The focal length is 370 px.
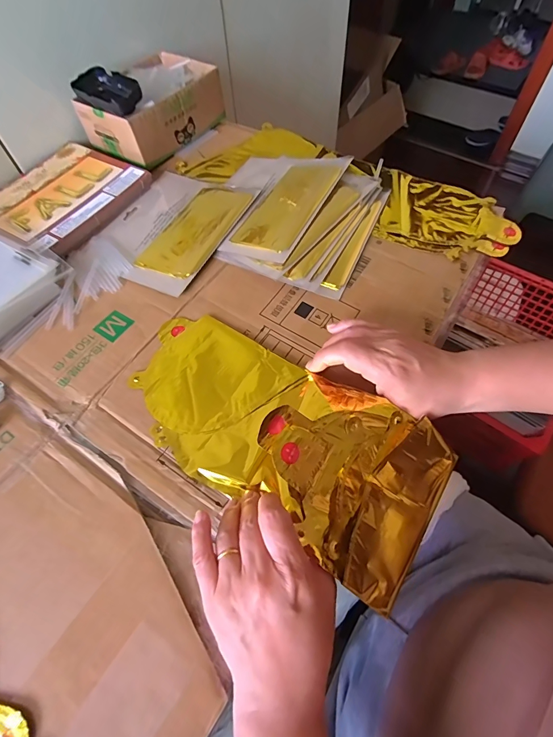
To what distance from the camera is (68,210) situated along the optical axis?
0.481 meters

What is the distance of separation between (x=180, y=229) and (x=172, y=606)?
1.314ft

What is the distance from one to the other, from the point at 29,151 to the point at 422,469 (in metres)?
0.686

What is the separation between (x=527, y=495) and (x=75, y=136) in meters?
0.931

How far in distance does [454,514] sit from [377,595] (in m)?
0.232

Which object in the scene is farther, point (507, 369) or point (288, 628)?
point (507, 369)

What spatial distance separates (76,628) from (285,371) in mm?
259

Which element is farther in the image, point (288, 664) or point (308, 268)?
point (308, 268)

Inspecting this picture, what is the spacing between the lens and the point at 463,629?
30.2 centimetres

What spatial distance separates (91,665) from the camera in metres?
0.256

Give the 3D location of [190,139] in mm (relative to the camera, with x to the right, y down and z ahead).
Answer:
(-134, -358, 574)

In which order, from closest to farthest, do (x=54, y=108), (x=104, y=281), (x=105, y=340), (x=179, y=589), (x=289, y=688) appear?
(x=289, y=688) < (x=179, y=589) < (x=105, y=340) < (x=104, y=281) < (x=54, y=108)

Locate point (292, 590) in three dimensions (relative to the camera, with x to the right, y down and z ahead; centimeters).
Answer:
(0.9, 13.4, 22.2)

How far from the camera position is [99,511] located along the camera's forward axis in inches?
12.07

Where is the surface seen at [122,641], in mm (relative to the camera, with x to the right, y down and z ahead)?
(-110, 195, 263)

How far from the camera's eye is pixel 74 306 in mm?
418

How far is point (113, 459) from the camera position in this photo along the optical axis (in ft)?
1.086

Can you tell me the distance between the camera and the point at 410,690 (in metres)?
0.295

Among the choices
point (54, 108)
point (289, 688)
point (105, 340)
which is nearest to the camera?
point (289, 688)

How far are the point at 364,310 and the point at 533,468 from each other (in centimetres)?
43.8

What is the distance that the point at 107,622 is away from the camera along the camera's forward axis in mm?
268

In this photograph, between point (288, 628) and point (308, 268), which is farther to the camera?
point (308, 268)

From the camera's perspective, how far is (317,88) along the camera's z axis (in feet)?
3.578
